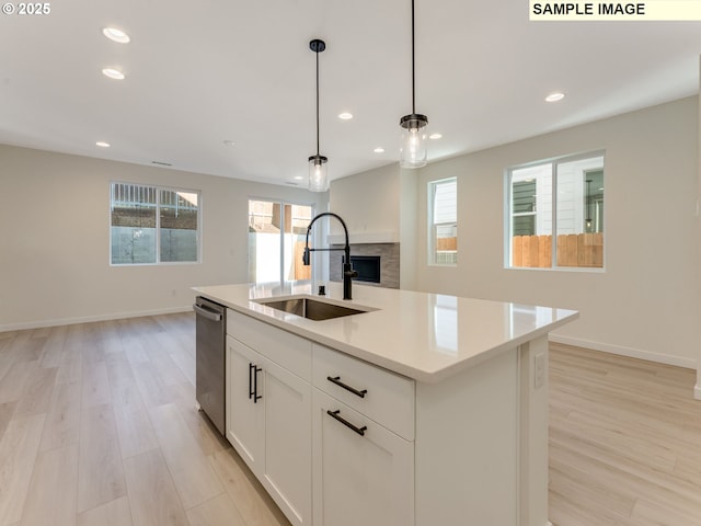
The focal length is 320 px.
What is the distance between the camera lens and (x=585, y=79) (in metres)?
2.77

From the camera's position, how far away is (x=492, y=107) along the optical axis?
3330 mm

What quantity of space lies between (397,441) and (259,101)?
131 inches

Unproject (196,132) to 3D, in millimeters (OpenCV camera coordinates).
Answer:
(-1957, -1665, 4051)

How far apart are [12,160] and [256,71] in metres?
4.54

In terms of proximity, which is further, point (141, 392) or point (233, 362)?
point (141, 392)

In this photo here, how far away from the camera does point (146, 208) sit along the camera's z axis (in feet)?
18.9

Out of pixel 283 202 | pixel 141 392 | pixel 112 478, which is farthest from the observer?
pixel 283 202

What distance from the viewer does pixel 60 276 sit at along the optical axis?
497cm

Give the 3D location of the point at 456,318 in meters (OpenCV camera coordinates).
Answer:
(0.45, 0.24, 1.36)

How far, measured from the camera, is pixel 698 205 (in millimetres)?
2510

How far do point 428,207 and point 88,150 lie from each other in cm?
546

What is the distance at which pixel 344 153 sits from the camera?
500cm

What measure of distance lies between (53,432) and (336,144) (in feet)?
13.5

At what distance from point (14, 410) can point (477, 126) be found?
5067 mm

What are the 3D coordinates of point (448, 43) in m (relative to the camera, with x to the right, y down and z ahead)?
(0.70, -1.57, 2.28)

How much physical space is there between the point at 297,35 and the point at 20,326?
5.71 meters

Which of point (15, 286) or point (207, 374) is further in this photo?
point (15, 286)

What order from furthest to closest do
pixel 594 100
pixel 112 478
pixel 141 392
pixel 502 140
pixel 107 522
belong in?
pixel 502 140 > pixel 594 100 > pixel 141 392 > pixel 112 478 > pixel 107 522

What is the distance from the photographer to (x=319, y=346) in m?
1.15

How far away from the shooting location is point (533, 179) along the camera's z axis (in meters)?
4.35

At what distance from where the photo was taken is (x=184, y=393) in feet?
8.68

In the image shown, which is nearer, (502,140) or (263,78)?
(263,78)
